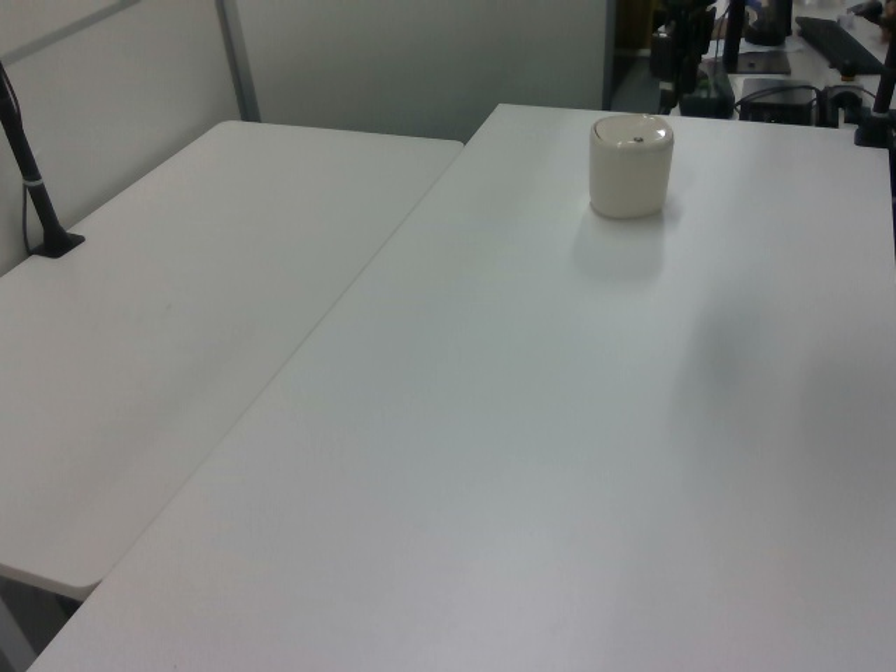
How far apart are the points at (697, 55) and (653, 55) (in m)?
0.098
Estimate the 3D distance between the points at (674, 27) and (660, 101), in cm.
9.2
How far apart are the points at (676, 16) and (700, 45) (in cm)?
7.7
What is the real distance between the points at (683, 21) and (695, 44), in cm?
7.2
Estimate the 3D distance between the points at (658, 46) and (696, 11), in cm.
5.8
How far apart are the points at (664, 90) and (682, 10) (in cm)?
9.9
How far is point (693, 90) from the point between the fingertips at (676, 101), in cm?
3.2
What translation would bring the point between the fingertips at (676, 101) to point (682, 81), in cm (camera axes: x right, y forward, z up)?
1.1, 1.4, 3.0
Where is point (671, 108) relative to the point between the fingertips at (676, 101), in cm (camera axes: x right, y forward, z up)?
-1.5, -2.9, -1.7
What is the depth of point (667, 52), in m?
1.015
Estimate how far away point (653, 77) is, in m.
1.048
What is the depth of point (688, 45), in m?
1.039
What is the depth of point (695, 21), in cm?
105.0
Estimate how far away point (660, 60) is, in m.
1.027
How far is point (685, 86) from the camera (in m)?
1.127
